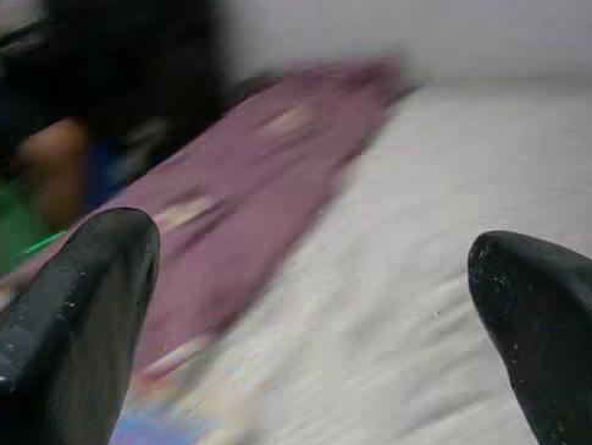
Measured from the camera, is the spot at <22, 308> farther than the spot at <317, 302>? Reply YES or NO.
NO
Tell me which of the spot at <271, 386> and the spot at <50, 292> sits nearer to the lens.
The spot at <271, 386> and the spot at <50, 292> differ in depth, and the closer of them is the spot at <50, 292>.
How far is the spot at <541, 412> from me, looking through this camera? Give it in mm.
The distance from the camera to the spot at <541, 412> comes out to 81 mm.
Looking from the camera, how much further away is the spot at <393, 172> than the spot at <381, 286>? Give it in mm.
The distance from the camera to the spot at <393, 172> minus the distance to the spot at <381, 286> comes out to 289 mm.
